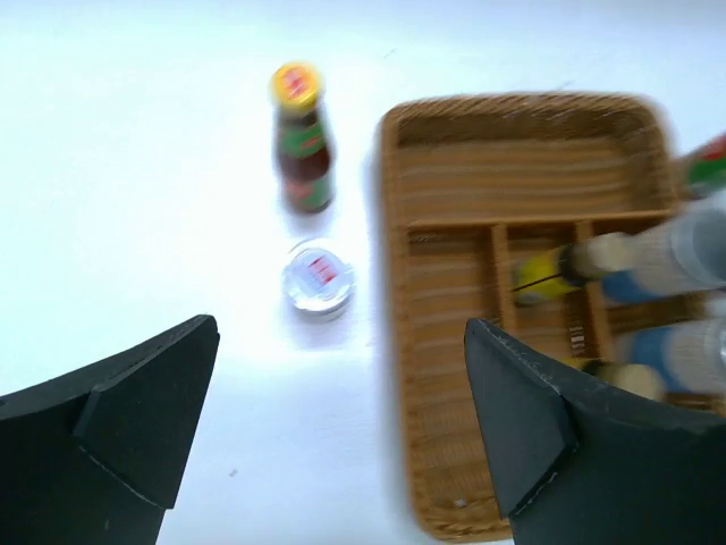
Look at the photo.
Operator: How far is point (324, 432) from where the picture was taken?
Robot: 42.8cm.
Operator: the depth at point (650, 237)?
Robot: 34.9cm.
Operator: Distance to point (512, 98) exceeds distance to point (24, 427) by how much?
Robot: 37.9cm.
